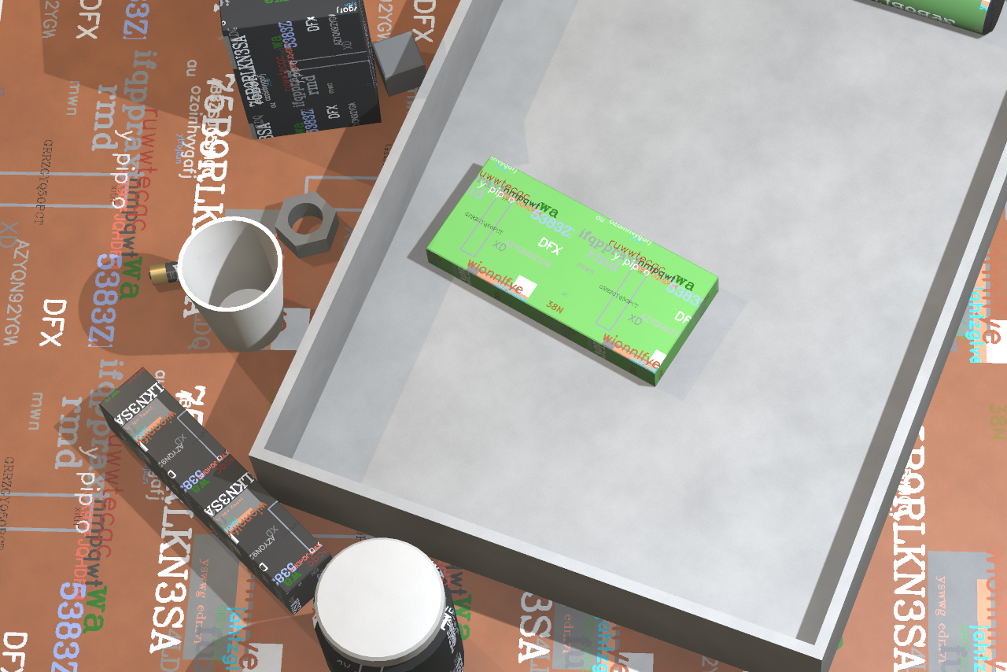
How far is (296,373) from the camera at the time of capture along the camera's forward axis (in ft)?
6.913

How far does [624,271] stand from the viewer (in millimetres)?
2176

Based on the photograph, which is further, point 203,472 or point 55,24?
point 55,24

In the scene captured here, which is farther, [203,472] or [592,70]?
[592,70]

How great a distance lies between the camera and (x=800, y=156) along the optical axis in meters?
2.231

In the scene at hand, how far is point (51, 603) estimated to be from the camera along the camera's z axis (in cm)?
213.0

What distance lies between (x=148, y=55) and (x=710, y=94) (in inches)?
16.16

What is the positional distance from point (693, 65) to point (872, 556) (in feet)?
1.288

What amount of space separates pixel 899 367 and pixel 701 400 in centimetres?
13.7

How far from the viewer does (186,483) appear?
211.5 cm

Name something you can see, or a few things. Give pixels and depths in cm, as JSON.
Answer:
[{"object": "jar", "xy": [386, 611], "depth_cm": 197.9}, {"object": "box", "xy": [217, 489], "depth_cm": 211.2}]

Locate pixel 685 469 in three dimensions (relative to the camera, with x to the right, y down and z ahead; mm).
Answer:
(123, 90, 2138)

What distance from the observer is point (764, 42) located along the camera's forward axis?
7.450 feet

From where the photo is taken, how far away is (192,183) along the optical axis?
7.404 feet

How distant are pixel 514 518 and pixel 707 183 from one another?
0.932ft

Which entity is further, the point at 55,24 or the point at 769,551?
the point at 55,24

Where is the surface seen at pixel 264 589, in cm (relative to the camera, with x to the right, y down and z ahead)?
(-16.1, 17.1, 212.5)

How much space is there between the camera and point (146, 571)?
7.007 ft
